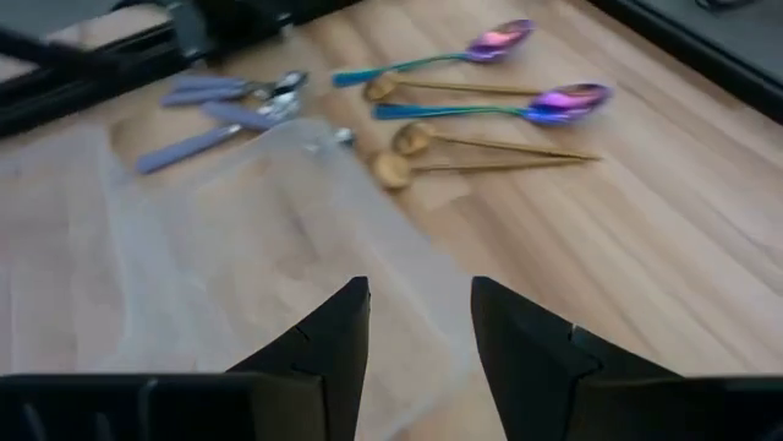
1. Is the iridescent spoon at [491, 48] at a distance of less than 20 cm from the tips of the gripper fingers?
no
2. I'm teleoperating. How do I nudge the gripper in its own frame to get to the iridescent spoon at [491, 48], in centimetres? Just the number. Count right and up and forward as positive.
(9.3, 8.1, 34.7)
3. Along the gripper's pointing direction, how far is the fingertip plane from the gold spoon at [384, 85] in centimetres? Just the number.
33.9
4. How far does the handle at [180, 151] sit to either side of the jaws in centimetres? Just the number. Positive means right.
-21.8
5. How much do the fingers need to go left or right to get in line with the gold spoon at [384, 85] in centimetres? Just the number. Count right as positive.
-1.7
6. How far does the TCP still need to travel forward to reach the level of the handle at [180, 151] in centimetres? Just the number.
29.4
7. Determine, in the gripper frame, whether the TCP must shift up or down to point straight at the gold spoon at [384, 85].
up
